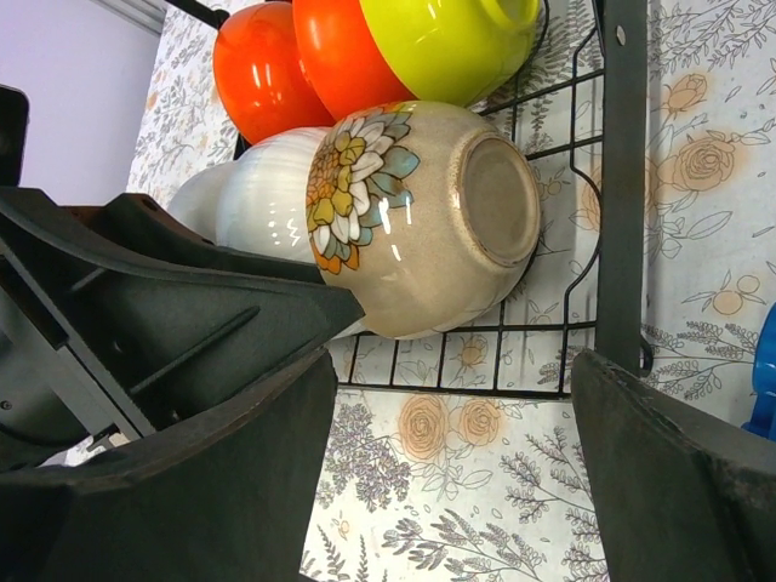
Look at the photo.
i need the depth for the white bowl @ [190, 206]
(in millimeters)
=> Roughly 291 mm.
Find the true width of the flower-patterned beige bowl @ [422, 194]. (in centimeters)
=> Around 10.2 cm across.
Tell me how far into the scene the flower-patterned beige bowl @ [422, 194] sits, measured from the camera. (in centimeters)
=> I'd say 20.1 cm.
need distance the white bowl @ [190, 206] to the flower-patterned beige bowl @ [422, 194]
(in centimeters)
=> About 16.3 cm.
